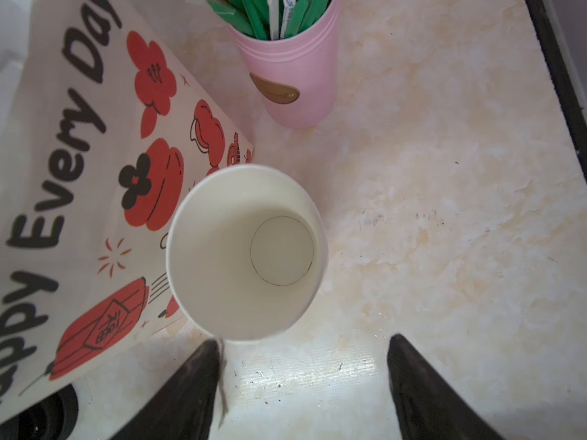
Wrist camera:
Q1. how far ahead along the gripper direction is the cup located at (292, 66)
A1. It's 19.4 centimetres.

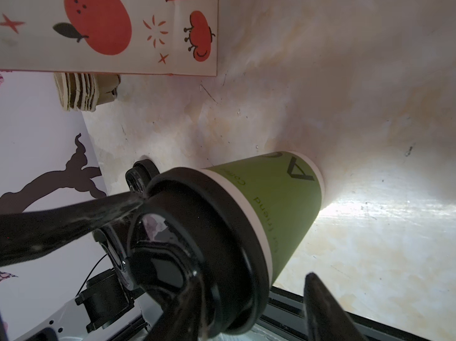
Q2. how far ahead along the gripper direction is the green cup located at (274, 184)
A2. It's 4.6 centimetres.

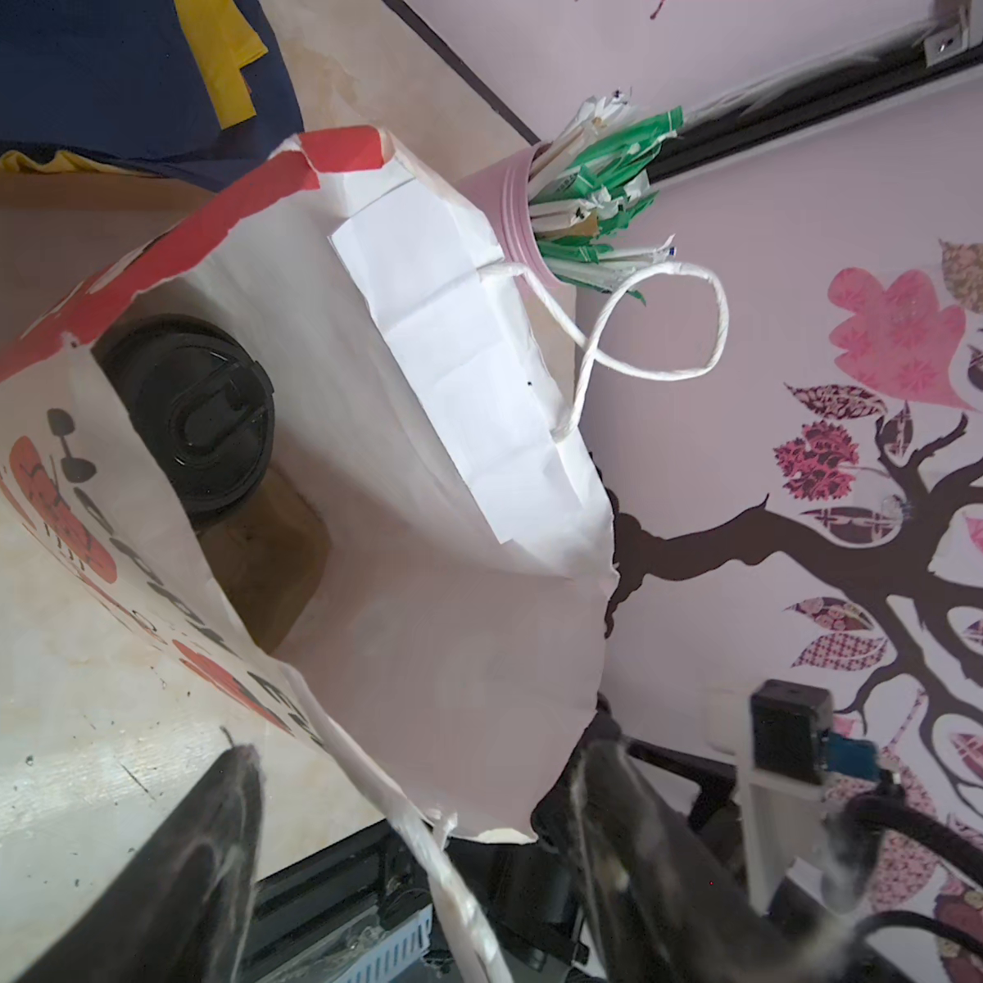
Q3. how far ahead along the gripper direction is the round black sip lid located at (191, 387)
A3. It's 15.9 centimetres.

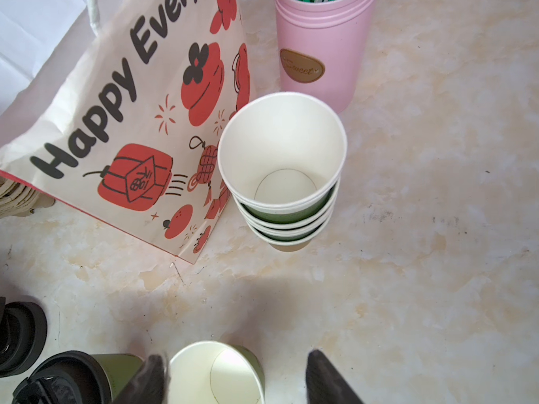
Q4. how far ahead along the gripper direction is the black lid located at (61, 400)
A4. It's 6.8 centimetres.

